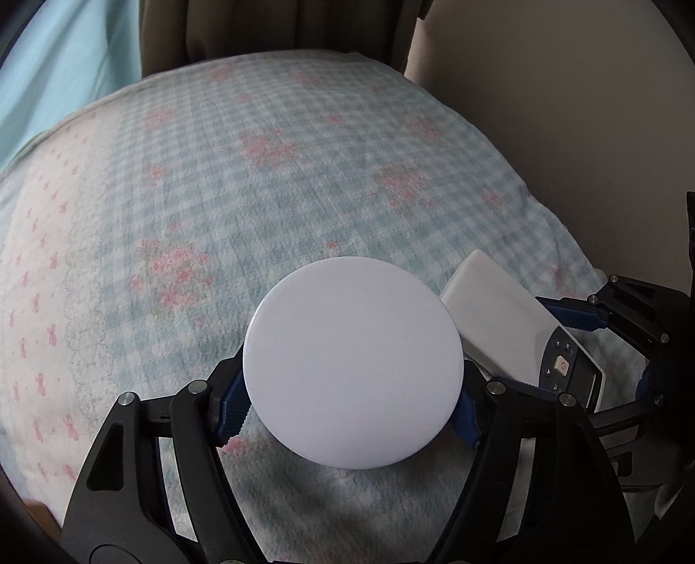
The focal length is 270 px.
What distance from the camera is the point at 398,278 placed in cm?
8.4

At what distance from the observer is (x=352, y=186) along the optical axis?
0.181 metres

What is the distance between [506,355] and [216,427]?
132 mm

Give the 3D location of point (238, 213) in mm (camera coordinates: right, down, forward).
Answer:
(-67, -33, 153)

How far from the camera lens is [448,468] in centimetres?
10.0

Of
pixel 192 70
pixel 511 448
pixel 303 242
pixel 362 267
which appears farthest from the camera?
pixel 192 70

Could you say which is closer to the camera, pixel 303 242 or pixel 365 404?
pixel 365 404

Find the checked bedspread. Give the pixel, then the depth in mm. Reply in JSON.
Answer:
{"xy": [303, 173], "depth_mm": 180}

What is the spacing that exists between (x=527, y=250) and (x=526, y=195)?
75mm

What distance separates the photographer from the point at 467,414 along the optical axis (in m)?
0.067

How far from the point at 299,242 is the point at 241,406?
9.6 centimetres

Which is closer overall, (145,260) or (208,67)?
(145,260)

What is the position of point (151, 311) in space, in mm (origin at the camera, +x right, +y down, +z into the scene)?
(-104, 24, 113)

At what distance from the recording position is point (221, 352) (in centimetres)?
11.3

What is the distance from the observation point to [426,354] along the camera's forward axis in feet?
0.240

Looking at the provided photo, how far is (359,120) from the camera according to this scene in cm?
23.2

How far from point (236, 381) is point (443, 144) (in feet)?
0.871

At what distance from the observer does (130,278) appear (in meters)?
0.118
